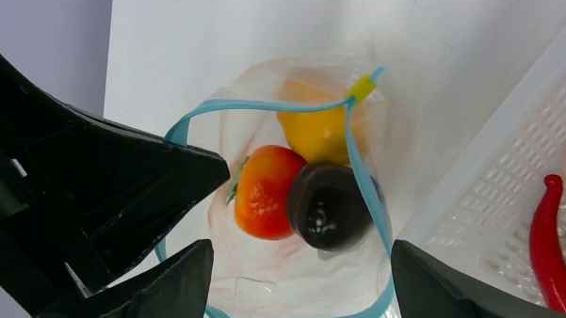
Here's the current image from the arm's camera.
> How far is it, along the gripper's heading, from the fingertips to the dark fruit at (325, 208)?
Approximately 0.059 metres.
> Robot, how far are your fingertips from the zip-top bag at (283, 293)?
Around 0.258 metres, I'd say.
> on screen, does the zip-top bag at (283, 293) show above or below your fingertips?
In the picture, the zip-top bag at (283, 293) is below the fingertips.
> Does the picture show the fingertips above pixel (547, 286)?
Yes.
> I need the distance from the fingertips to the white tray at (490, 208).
About 0.155 metres.
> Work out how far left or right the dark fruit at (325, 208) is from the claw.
Roughly 0.014 metres to the right for the dark fruit at (325, 208).
